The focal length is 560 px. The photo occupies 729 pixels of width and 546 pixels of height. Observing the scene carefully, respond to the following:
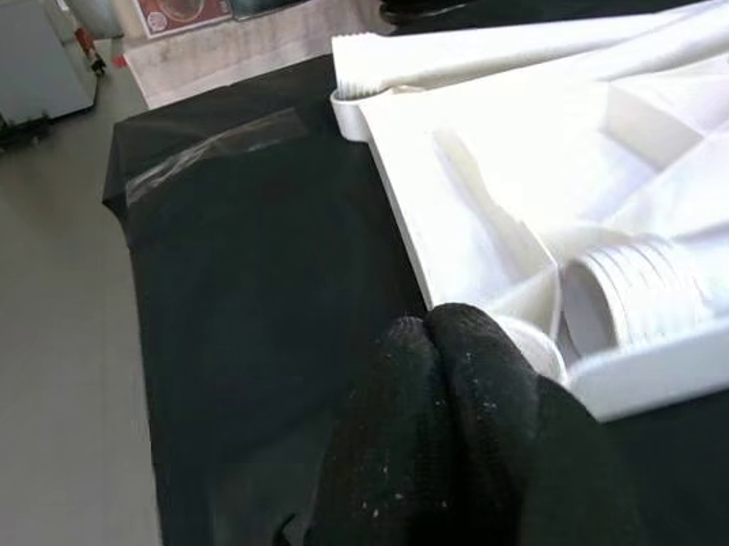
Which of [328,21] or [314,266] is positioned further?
[328,21]

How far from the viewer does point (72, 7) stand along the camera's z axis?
1.24m

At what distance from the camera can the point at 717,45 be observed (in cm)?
36.0

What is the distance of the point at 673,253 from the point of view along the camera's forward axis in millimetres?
163

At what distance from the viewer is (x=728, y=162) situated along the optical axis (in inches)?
9.34

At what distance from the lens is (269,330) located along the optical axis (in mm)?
278

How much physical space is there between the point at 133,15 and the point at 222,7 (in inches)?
6.50

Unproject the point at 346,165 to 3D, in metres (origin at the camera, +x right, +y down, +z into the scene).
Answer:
(-0.013, -0.082, 0.422)

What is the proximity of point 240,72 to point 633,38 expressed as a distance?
927 millimetres

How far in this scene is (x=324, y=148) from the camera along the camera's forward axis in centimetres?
45.5

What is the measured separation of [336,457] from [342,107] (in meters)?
0.39

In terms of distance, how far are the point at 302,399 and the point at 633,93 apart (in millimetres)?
271

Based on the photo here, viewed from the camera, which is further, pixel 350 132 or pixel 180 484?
pixel 350 132

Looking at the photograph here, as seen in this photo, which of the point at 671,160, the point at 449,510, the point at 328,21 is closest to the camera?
the point at 449,510

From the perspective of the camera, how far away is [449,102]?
0.38 metres

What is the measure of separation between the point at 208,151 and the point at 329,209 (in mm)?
187

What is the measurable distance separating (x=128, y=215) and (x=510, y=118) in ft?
0.95

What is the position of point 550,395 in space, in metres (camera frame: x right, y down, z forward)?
(0.023, 0.015, 0.068)

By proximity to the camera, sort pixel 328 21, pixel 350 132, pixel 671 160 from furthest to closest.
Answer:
pixel 328 21 > pixel 350 132 > pixel 671 160

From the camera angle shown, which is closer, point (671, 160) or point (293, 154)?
point (671, 160)

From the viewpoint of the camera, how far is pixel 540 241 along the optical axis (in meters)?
0.22

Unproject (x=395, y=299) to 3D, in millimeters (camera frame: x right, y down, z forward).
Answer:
(16, 13, 277)

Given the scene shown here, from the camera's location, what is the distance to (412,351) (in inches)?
3.02
